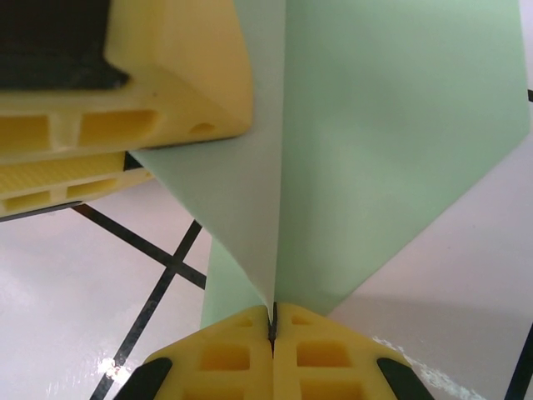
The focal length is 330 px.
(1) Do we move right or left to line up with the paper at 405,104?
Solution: Right.
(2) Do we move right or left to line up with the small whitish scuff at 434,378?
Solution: Right.
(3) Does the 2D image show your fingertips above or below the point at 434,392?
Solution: Above.
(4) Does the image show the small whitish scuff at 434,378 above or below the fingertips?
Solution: Below.
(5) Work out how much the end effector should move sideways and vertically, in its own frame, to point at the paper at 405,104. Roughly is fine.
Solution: Right 4 cm and up 5 cm.
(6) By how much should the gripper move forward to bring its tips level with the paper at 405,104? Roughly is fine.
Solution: 4 cm.
